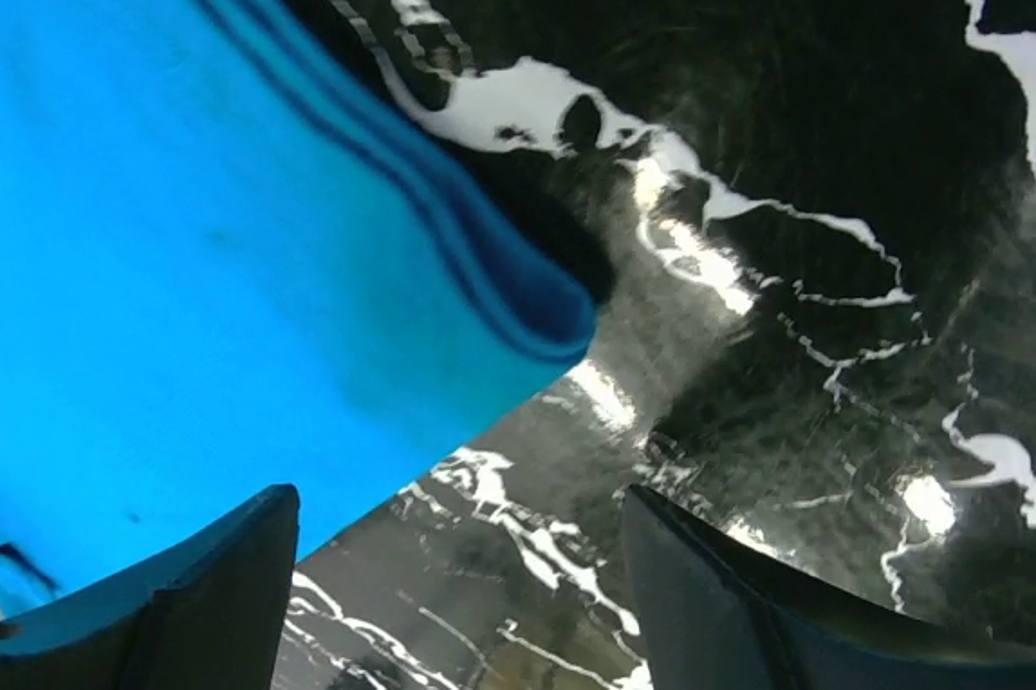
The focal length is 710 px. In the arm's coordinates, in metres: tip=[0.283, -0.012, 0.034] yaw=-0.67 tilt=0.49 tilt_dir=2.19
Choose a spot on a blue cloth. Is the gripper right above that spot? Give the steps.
Blue cloth: at (192, 280)
Going straight down, the gripper lands at: (505, 429)
Error right in the image ≈ -0.082 m
Error up in the image ≈ 0.022 m
Image right, in the arm's axes = (cos(yaw), sin(yaw)) = (cos(-0.67), sin(-0.67)) = (0.784, -0.621)
Image up, in the arm's axes = (-sin(yaw), cos(yaw)) = (0.621, 0.784)
Move = error right × image right + error up × image up = -0.082 × (0.784, -0.621) + 0.022 × (0.621, 0.784) = (-0.051, 0.068) m
Goal = tip + move = (0.283, -0.012) + (-0.051, 0.068) = (0.232, 0.056) m
Length of the move = √((-0.051)² + 0.068²) = 0.085 m
Lined up (within 0.02 m)? 0.085 ≥ 0.02, so no
